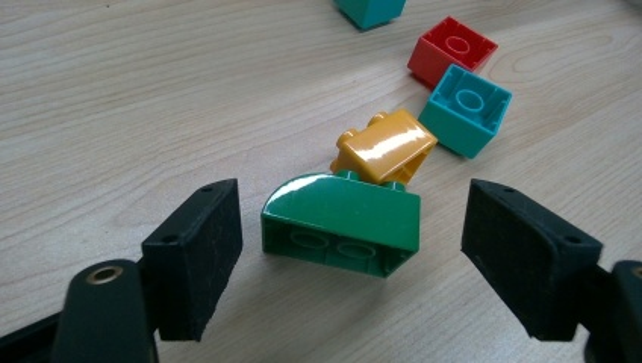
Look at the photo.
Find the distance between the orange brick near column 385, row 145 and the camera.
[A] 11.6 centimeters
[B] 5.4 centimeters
A

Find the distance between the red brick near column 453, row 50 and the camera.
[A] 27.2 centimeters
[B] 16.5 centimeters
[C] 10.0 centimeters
B

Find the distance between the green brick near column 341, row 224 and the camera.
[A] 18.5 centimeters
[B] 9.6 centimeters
B

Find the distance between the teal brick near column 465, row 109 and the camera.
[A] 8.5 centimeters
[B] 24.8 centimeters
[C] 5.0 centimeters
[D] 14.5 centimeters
D

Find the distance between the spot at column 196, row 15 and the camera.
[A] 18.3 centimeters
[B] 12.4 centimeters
A

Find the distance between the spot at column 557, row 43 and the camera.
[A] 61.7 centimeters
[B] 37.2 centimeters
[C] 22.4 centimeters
C

